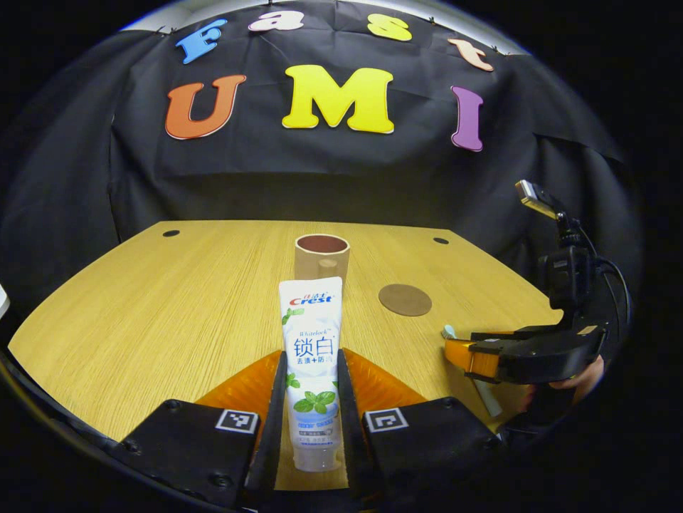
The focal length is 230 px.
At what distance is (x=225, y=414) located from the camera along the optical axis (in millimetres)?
57

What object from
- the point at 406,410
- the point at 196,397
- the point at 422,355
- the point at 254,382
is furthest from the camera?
the point at 422,355

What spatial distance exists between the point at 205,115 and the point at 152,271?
0.55 meters

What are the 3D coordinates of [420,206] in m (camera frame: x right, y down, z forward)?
(0.258, -0.183, 0.693)

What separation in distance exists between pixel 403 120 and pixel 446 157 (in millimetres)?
190

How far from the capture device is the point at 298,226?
60.9 cm

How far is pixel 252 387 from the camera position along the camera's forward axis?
88 millimetres

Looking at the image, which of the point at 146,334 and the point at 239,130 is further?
the point at 239,130

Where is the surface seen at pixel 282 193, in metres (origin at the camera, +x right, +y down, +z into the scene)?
(-0.165, -0.207, 0.616)

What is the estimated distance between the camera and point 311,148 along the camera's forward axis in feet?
1.86

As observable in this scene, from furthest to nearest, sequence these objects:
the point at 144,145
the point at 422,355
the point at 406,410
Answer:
the point at 144,145 → the point at 422,355 → the point at 406,410

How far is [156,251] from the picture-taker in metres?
0.38

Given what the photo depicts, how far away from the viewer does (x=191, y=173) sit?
1.765 feet

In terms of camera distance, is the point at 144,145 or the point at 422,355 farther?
the point at 144,145

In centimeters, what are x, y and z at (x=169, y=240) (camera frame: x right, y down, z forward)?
(-41.9, -4.9, 44.2)

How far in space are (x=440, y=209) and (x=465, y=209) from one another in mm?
99

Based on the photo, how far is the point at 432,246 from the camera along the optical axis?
1.860 feet

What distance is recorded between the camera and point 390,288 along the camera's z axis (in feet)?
1.16

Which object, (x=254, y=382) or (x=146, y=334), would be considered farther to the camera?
(x=146, y=334)

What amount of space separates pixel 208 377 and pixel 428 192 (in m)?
0.75

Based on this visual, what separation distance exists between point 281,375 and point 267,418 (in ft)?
0.14

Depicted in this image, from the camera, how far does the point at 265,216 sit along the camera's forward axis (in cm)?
64.4

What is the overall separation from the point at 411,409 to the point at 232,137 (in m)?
0.73
